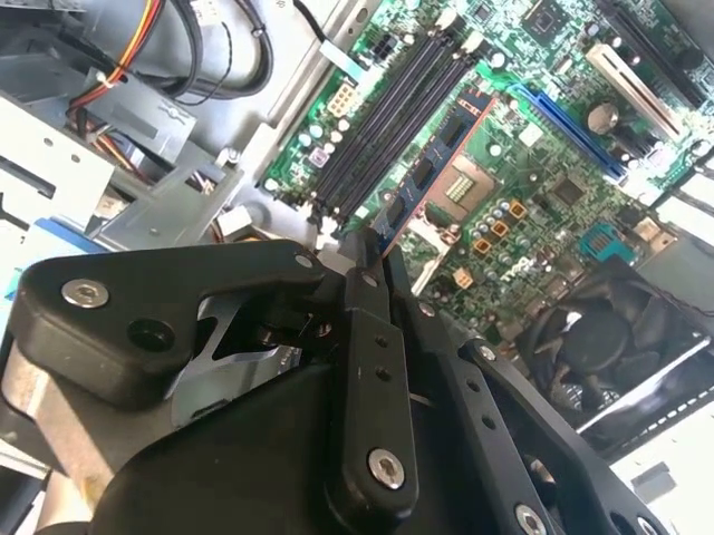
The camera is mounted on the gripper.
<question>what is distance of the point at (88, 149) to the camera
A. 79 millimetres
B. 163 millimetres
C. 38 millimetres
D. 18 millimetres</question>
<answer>B. 163 millimetres</answer>
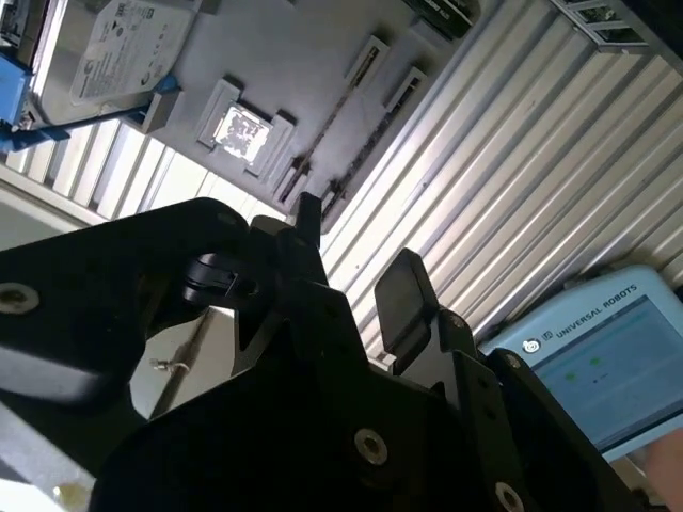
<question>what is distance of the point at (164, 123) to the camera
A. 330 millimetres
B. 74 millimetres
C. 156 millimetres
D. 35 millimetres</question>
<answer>A. 330 millimetres</answer>
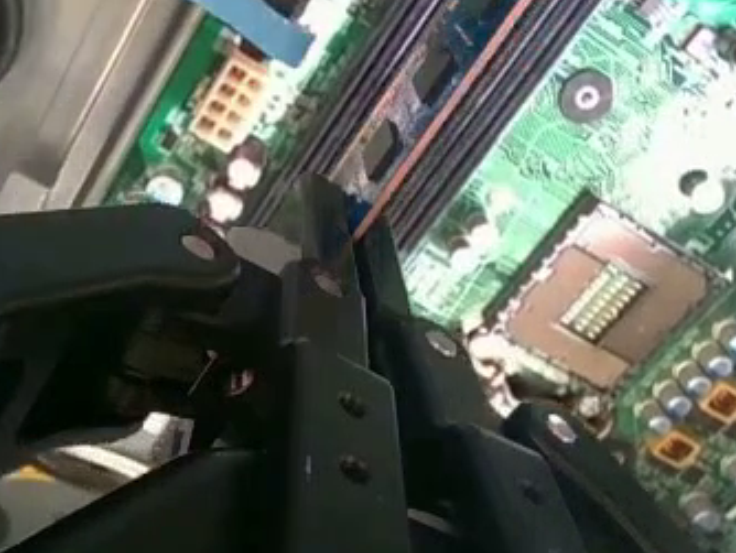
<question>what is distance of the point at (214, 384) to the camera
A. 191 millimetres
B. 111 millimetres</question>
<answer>B. 111 millimetres</answer>
